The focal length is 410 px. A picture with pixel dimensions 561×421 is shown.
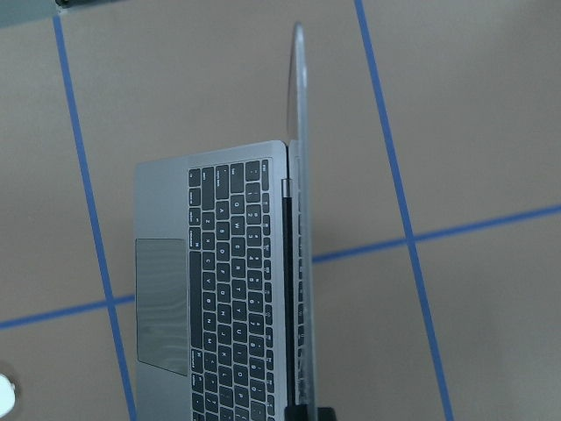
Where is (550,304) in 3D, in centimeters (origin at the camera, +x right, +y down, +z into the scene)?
(34.4, 11.8, 51.5)

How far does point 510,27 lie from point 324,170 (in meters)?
0.299

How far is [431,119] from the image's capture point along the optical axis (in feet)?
1.746

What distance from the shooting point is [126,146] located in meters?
0.549

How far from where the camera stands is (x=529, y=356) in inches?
20.40

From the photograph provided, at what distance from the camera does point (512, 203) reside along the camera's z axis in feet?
1.711

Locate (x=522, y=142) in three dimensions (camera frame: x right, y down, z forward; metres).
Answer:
(0.310, -0.089, 0.519)

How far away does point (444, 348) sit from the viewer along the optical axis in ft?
1.710

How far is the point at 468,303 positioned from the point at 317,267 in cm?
19.9

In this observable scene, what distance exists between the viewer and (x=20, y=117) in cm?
53.1

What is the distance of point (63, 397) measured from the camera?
53.3 centimetres

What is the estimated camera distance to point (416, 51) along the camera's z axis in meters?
0.536

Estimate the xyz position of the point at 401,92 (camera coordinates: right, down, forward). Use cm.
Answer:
(15.8, -15.7, 53.3)

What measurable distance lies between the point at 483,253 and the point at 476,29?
290mm

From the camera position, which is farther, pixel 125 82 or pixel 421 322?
pixel 125 82

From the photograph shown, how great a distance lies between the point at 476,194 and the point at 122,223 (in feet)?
1.519

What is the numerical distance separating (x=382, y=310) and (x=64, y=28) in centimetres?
57.1

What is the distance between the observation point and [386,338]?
52.8 centimetres

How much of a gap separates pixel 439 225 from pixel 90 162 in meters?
0.468
